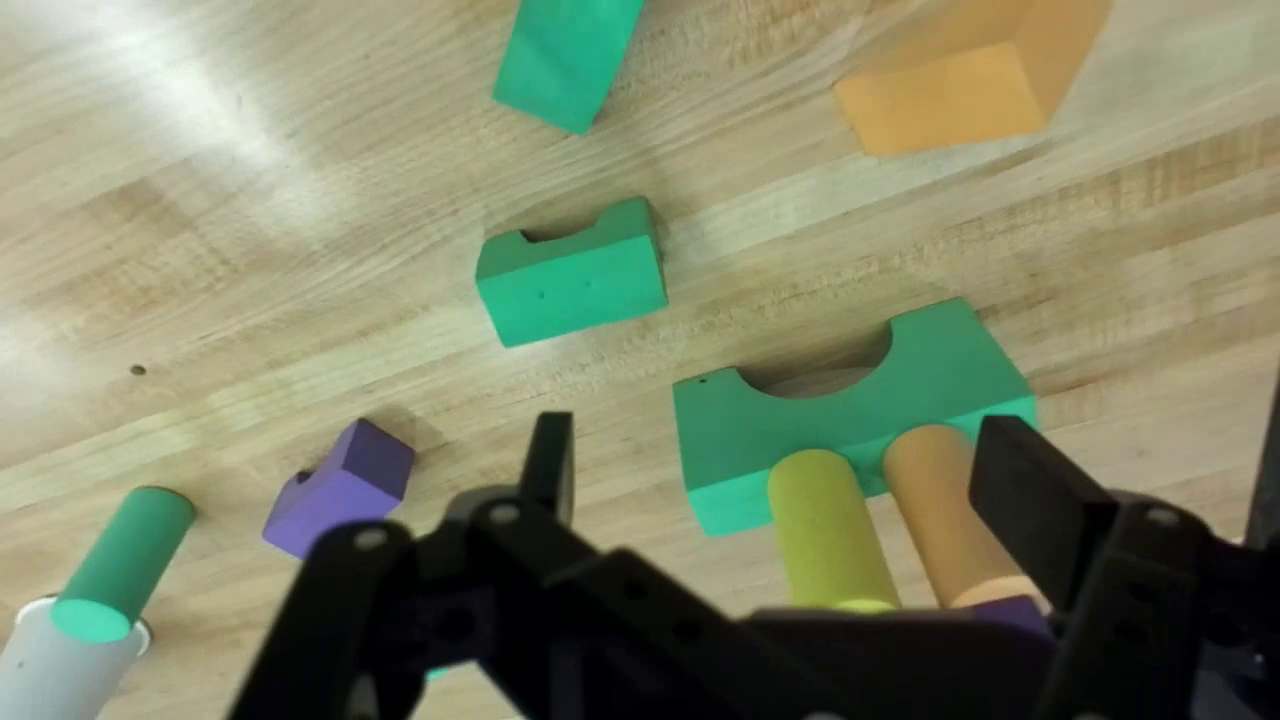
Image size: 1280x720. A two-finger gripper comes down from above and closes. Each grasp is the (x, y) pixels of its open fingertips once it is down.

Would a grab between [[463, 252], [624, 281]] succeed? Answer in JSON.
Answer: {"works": false, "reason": "finger_hits_object"}

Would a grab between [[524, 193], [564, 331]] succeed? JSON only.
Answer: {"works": true}

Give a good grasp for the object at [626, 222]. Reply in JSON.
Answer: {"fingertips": [[536, 176], [605, 333]]}

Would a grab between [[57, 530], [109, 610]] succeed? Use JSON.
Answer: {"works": true}

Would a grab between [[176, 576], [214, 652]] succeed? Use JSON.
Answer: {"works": false, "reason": "slips"}

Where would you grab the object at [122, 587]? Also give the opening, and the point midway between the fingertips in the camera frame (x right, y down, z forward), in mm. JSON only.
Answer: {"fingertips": [[58, 552], [178, 590]], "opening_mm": 58, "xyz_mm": [-273, 111, 386]}

